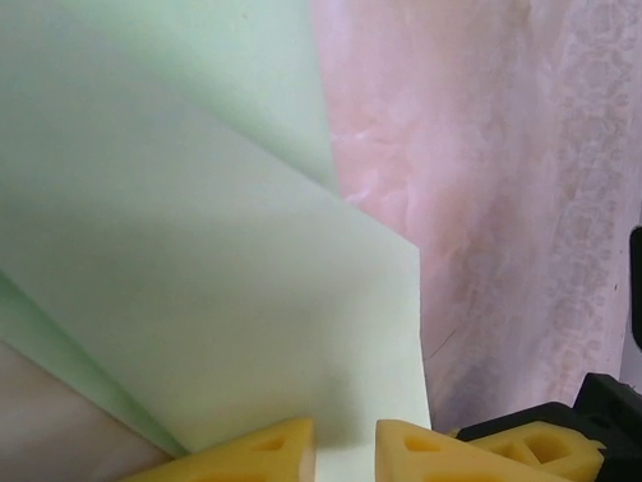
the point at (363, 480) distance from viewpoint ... 10.8 cm
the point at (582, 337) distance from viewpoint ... 33.0 cm
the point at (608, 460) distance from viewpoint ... 11.7 cm
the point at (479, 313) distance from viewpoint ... 17.3 cm
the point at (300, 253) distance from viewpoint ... 8.4 cm
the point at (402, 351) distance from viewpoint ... 11.2 cm
